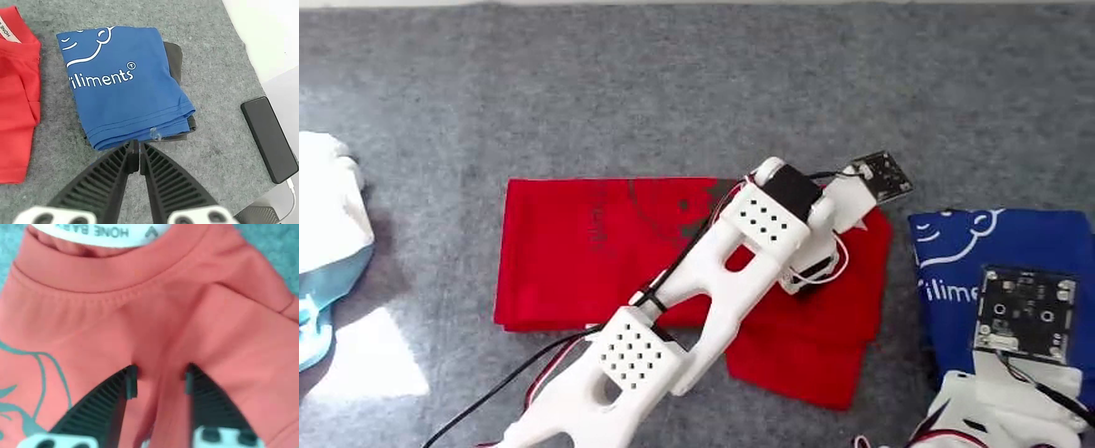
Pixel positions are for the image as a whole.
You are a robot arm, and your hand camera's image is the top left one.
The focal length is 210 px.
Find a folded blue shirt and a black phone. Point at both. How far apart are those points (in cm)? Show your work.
Folded blue shirt: at (119, 79), depth ≈ 28.6 cm
Black phone: at (268, 140), depth ≈ 41.4 cm
Difference in the image plane ≈ 28.9 cm
Depth difference = 41.4 - 28.6 = 12.8 cm
Distance = √(difference in the image plane² + depth difference²) = √(28.9² + 12.8²) = 31.6 cm
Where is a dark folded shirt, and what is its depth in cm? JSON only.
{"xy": [176, 58], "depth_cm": 33.9}
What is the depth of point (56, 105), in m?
0.270
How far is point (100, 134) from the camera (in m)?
0.234
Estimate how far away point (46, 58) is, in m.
0.283
